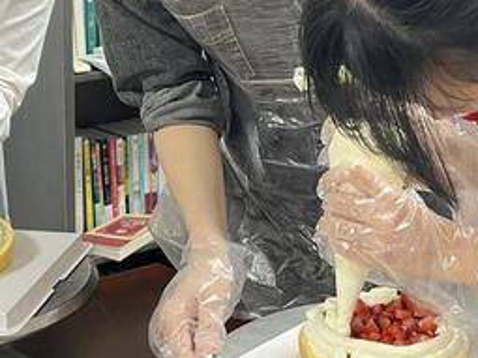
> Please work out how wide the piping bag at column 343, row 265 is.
0.3 feet
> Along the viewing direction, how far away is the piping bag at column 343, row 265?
4.8 feet
